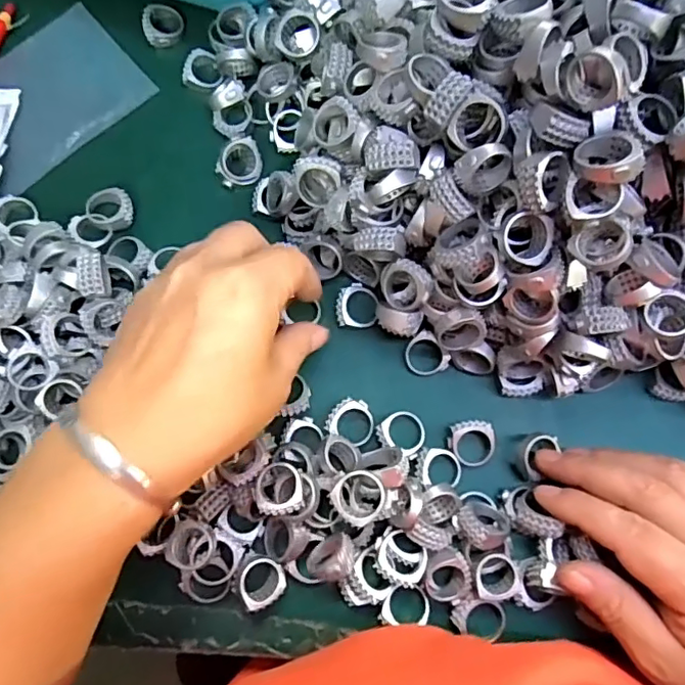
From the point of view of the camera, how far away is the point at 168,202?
1.066 feet

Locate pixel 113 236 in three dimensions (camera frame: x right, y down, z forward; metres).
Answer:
(-0.127, -0.059, 0.316)

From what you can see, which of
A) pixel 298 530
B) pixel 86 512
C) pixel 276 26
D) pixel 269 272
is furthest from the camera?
pixel 276 26

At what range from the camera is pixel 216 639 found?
28.0 centimetres

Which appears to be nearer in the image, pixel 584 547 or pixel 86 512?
pixel 86 512

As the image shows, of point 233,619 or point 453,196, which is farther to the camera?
point 233,619

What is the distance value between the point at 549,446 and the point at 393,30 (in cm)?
21.6

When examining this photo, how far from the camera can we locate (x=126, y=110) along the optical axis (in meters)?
0.335

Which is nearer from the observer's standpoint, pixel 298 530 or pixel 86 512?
pixel 86 512

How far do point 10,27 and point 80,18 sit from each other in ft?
0.132

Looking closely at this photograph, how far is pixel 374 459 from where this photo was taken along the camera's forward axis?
283 mm

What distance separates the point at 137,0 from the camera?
0.347 metres

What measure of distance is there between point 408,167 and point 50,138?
21.8cm

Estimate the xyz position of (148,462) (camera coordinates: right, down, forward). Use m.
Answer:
(-0.066, 0.041, 0.193)

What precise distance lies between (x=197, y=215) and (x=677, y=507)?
11.04 inches

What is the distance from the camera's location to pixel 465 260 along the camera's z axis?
0.834 feet

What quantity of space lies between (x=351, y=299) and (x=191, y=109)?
5.90 inches

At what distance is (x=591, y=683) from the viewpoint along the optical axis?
0.734ft

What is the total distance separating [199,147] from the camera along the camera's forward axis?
33.0 cm

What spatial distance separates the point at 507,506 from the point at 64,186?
30.0 cm

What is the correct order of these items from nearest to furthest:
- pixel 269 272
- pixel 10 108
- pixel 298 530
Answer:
pixel 269 272
pixel 298 530
pixel 10 108

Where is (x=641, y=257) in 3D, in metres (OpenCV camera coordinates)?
(0.127, -0.036, 0.241)

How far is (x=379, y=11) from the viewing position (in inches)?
9.92
